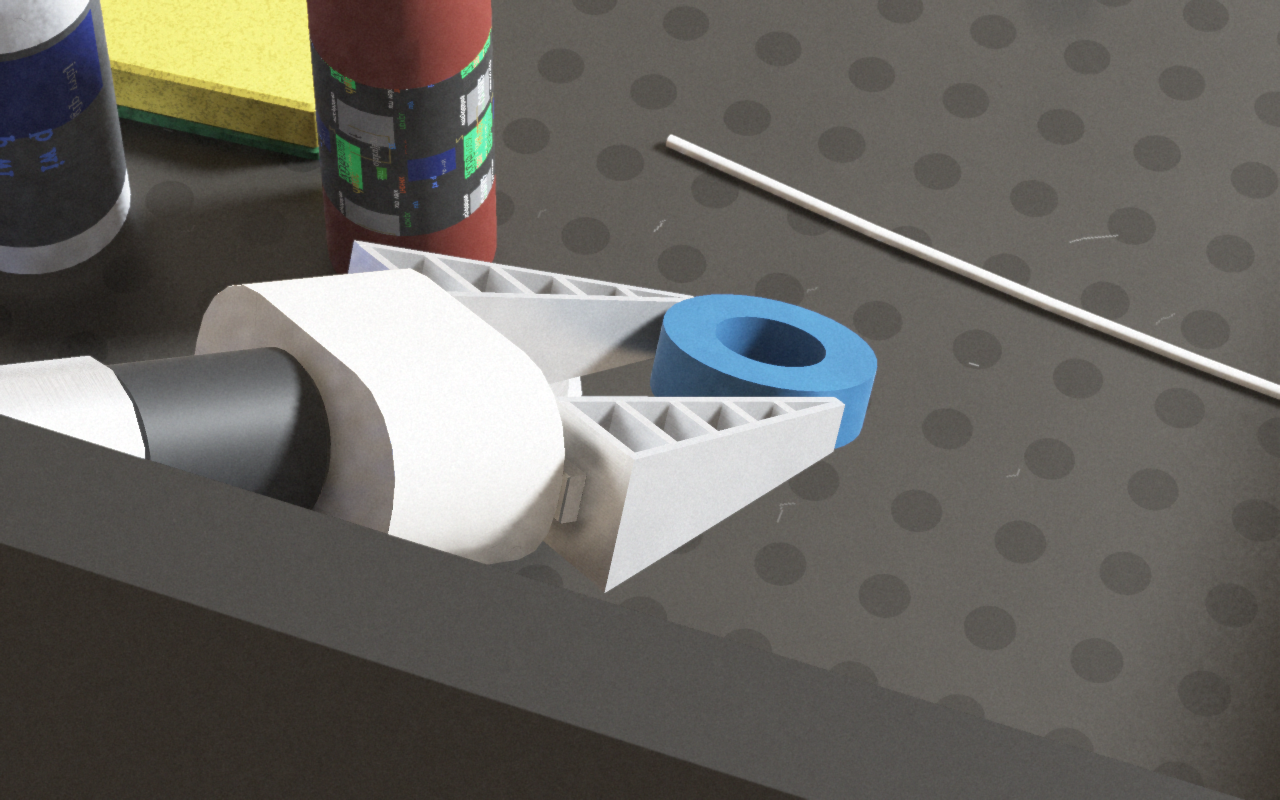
From the lens, the spot at (785, 189) is about 124.3 cm away.
From the lens, the spot at (485, 410) is about 86.5 cm away.
From the viewpoint of this photo, the spot at (41, 150) is 117.0 cm away.
The spot at (1, 176) has a depth from the camera of 117.7 cm.
The range from the camera to the spot at (364, 201) is 117.2 cm.
From the lens, the spot at (1002, 685) is about 112.7 cm away.
Measured from the camera, the spot at (123, 184) is 122.5 cm away.
